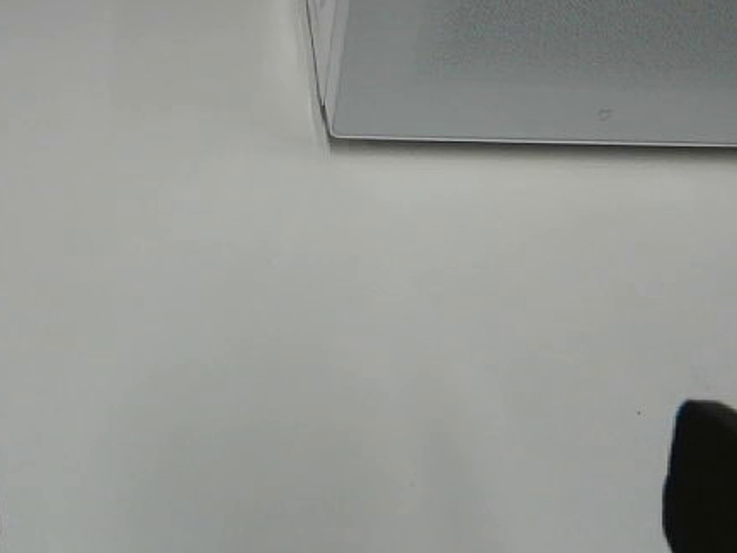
**Quick one: depth of the spot at <281, 312>, in mm?**
About 441 millimetres from the camera.

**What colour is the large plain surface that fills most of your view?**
White or light grey

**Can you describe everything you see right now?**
I see a mostly bare, pale surface. A flat-faced grey object with a textured area and a small mark on it is partly in view at the top right. A dark shape, probably part of my gripper, pokes in at the lower right edge.

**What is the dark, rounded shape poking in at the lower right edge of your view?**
It's probably part of my own gripper.

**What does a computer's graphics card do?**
It processes and produces the images shown on the computer's screen.

**If you measured straight from the spot at <281, 312> to the spot at <370, 397> with a ruler, what would you get, in mm?**
Roughly 66 millimetres.

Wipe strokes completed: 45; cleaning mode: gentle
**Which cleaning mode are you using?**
I'm using the gentle cleaning mode.

**Estimate how far from the lens the point @ <593, 11> is. [mm]**
It's roughly 460 millimetres from the lens.

**Does the spot at <293, 325> lie beyond 600 millimetres of the camera?**
no

